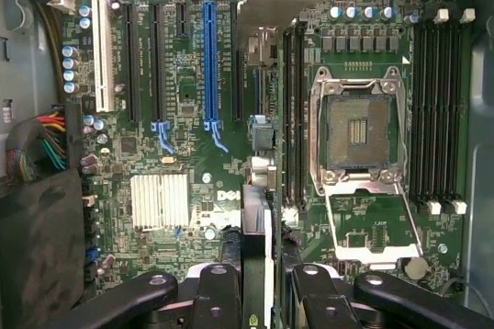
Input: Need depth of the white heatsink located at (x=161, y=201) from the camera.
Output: ~11.3 in
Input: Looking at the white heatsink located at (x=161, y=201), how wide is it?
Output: ~1.8 in
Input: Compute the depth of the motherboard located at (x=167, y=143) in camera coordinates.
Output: ~11.3 in
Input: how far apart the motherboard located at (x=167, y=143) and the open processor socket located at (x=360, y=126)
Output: ~6.1 in
